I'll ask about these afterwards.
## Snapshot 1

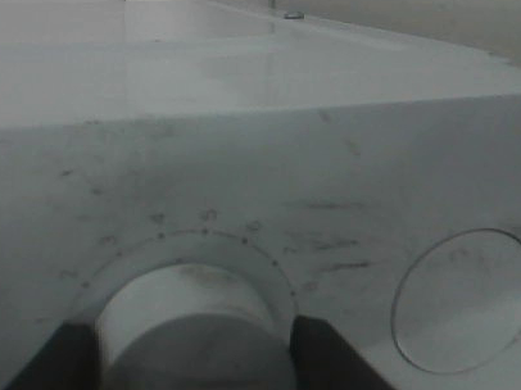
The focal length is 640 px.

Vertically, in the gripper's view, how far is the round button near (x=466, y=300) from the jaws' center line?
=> Up by 0.2 cm.
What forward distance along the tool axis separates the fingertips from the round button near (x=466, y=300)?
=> About 2.1 cm.
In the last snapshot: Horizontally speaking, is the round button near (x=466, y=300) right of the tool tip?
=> Yes.
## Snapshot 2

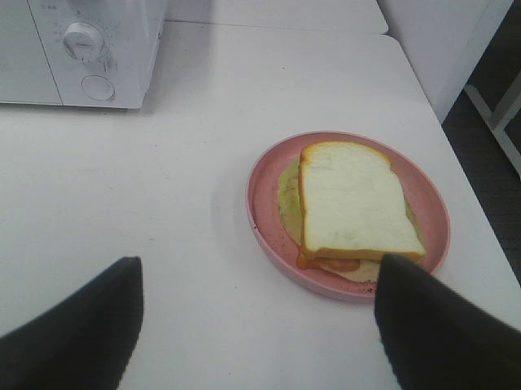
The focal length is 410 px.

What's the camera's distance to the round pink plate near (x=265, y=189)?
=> About 44.2 cm.
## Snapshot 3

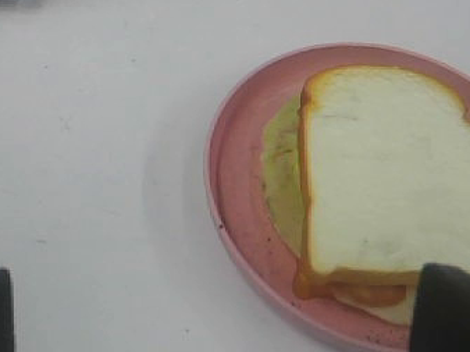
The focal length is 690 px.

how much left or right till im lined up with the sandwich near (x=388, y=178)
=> Right by 10.0 cm.
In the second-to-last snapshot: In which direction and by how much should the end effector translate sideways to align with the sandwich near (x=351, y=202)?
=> Right by 9.4 cm.
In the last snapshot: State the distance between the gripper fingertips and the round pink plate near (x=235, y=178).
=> About 29.7 cm.
